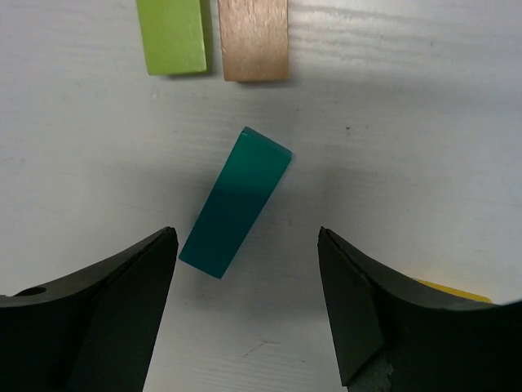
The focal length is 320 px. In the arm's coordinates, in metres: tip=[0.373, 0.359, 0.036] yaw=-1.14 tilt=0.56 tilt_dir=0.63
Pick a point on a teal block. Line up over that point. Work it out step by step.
Teal block: pixel (235, 202)
Going straight down, the gripper lands at: (250, 229)
Error right in the picture ≈ -0.007 m
Error up in the picture ≈ 0.014 m
Picture right, in the arm's axes = (cos(yaw), sin(yaw)) = (cos(-1.14), sin(-1.14)) = (0.418, -0.909)
Picture up, in the arm's axes = (-sin(yaw), cos(yaw)) = (0.909, 0.418)
Move = error right × picture right + error up × picture up = -0.007 × (0.418, -0.909) + 0.014 × (0.909, 0.418) = (0.010, 0.012) m
Target = tip + move = (0.373, 0.359) + (0.010, 0.012) = (0.383, 0.371) m
Distance to move = √(0.010² + 0.012²) = 0.016 m
Lined up before moving (within 0.02 m)? 0.016 < 0.02, so yes
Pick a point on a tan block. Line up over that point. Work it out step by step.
Tan block: pixel (254, 39)
Going straight down, the gripper lands at: (250, 229)
Error right in the picture ≈ 0.005 m
Error up in the picture ≈ 0.081 m
Picture right, in the arm's axes = (cos(yaw), sin(yaw)) = (cos(-1.14), sin(-1.14)) = (0.418, -0.909)
Picture up, in the arm's axes = (-sin(yaw), cos(yaw)) = (0.909, 0.418)
Move = error right × picture right + error up × picture up = 0.005 × (0.418, -0.909) + 0.081 × (0.909, 0.418) = (0.076, 0.029) m
Target = tip + move = (0.373, 0.359) + (0.076, 0.029) = (0.449, 0.388) m
Distance to move = √(0.076² + 0.029²) = 0.081 m
Lined up before moving (within 0.02 m)? 0.081 ≥ 0.02, so no
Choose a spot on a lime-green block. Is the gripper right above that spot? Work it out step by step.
Lime-green block: pixel (171, 37)
Going straight down, the gripper lands at: (250, 229)
Error right in the picture ≈ -0.027 m
Error up in the picture ≈ 0.084 m
Picture right, in the arm's axes = (cos(yaw), sin(yaw)) = (cos(-1.14), sin(-1.14)) = (0.418, -0.909)
Picture up, in the arm's axes = (-sin(yaw), cos(yaw)) = (0.909, 0.418)
Move = error right × picture right + error up × picture up = -0.027 × (0.418, -0.909) + 0.084 × (0.909, 0.418) = (0.065, 0.060) m
Target = tip + move = (0.373, 0.359) + (0.065, 0.060) = (0.438, 0.419) m
Distance to move = √(0.065² + 0.060²) = 0.088 m
Lined up (within 0.02 m)? 0.088 ≥ 0.02, so no
